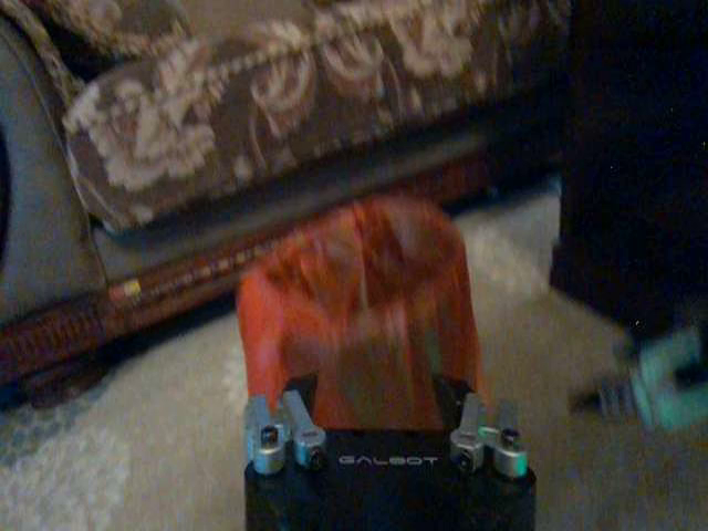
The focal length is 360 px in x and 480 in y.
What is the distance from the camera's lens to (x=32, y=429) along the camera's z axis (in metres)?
0.721

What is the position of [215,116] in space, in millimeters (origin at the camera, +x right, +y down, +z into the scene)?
(-273, -216, 678)

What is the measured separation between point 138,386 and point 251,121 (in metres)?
0.488

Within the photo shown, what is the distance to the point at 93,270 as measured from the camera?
72.5 cm

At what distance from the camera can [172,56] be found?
678 mm

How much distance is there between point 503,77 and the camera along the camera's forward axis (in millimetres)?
890

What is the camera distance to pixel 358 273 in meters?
0.428

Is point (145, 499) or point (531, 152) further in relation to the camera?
point (531, 152)

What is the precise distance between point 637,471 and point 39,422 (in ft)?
3.427

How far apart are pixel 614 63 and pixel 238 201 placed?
731 millimetres

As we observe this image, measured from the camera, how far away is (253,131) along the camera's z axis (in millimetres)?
705

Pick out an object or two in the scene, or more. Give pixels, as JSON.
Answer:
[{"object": "bag", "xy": [360, 300]}]

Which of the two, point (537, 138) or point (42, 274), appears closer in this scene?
point (42, 274)

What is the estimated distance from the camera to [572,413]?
1.695ft

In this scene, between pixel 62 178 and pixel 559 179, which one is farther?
pixel 559 179

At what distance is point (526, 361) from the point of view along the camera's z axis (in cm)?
61.3

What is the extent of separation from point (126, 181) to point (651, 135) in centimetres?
86.3

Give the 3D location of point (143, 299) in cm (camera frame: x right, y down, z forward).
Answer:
(-46.3, 4.7, 76.6)
